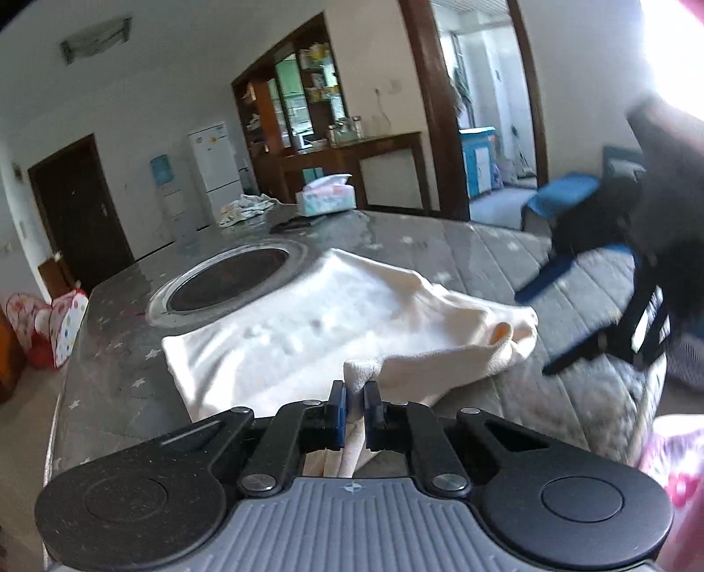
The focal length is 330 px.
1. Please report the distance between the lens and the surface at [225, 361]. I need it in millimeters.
299
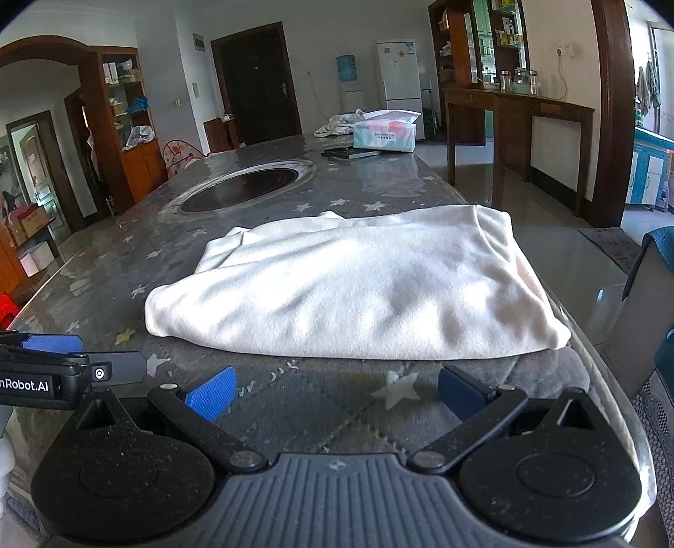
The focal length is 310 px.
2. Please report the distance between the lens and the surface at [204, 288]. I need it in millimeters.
206
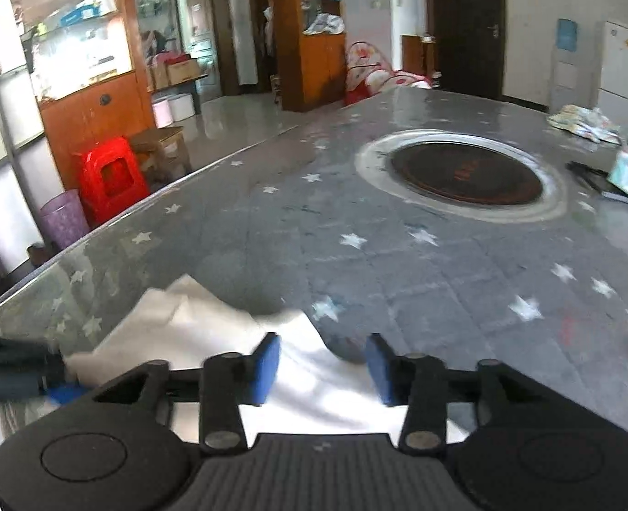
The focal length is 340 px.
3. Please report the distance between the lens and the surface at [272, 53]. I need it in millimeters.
3314
